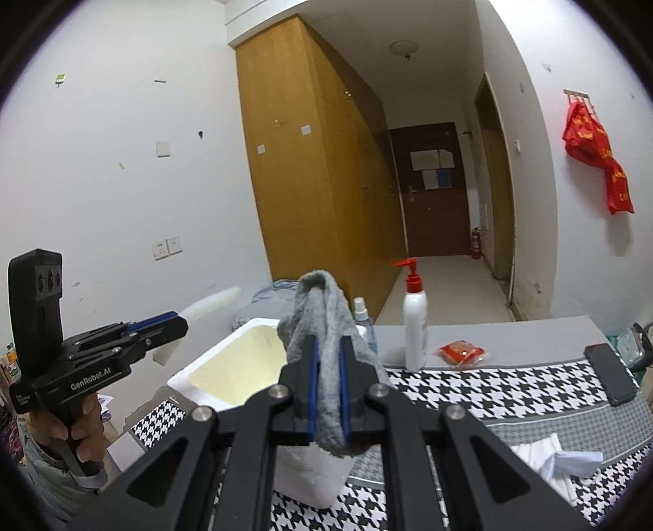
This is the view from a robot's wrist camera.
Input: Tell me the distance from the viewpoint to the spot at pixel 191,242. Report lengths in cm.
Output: roughly 120.8 centimeters
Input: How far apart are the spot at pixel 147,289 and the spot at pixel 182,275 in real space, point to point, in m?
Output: roughly 0.228 meters
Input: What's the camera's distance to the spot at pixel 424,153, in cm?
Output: roughly 322.5 centimeters
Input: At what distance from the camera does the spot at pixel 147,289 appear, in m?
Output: roughly 0.965 meters
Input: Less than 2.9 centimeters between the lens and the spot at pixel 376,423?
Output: no
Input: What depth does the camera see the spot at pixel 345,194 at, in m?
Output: roughly 1.613 meters
